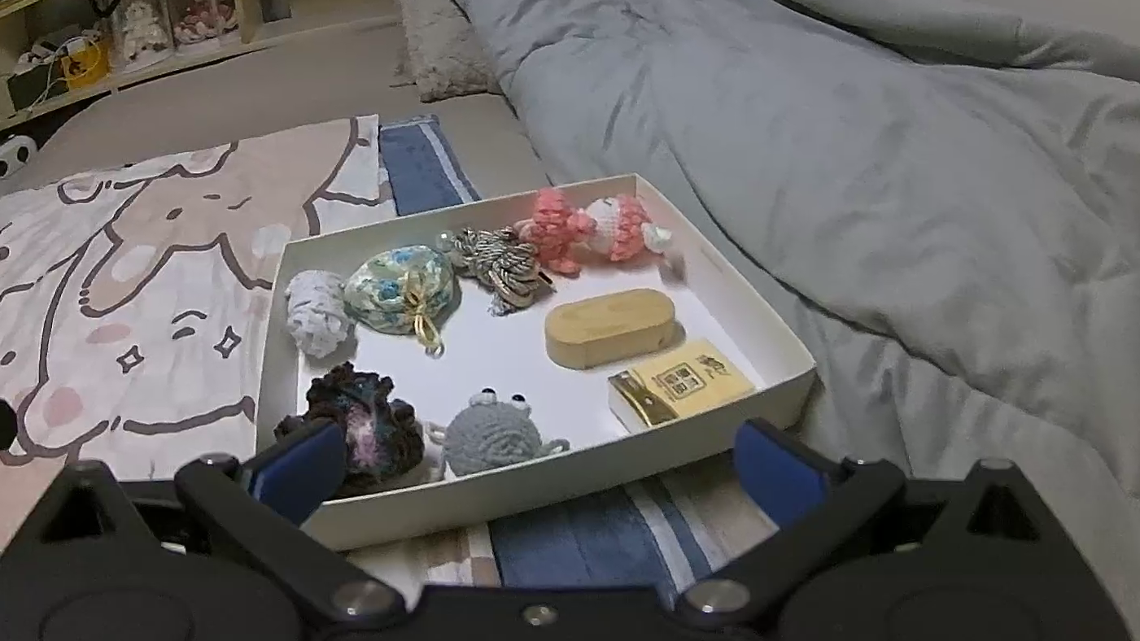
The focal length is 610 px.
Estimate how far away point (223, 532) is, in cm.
6.4
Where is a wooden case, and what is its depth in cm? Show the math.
Location: (610, 326)
Endpoints: (545, 344), (675, 312)
Span in pixels = √((675 − 545)² + (344 − 312)²) = 134 px
Actual span ≈ 9.0 cm
Depth = focal length × actual span ÷ span in pixels = 610 × 9.0 ÷ 134 = 41.0 cm
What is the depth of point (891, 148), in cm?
37.1
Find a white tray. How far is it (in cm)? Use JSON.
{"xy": [769, 316], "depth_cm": 36.4}
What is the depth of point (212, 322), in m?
0.459
